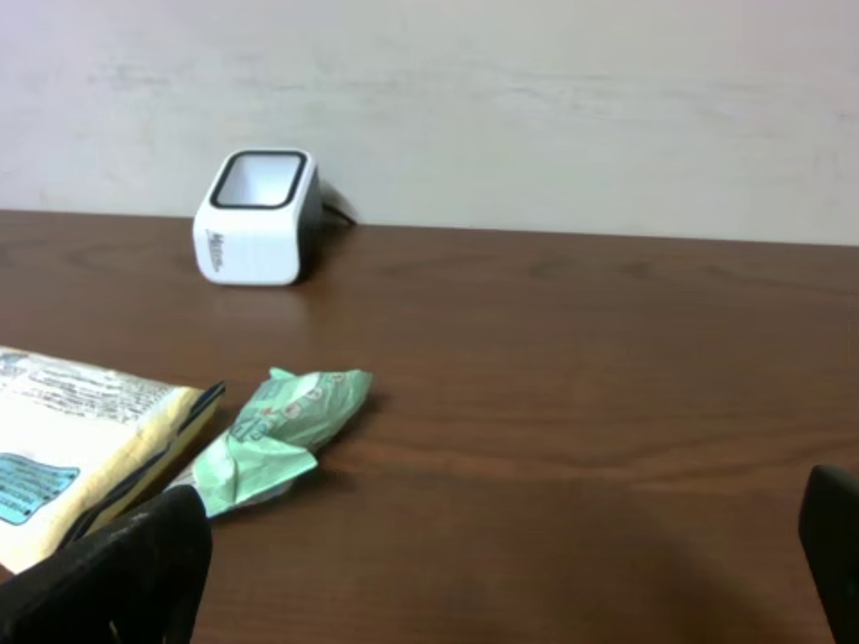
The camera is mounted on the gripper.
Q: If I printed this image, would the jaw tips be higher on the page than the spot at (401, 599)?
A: Yes.
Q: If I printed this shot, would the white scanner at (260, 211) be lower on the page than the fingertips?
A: No.
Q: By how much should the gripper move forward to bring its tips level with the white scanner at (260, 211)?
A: 39.1 cm.
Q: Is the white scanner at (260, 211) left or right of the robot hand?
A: Left.
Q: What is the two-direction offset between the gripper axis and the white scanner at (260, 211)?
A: Left: 19.1 cm and down: 4.5 cm.
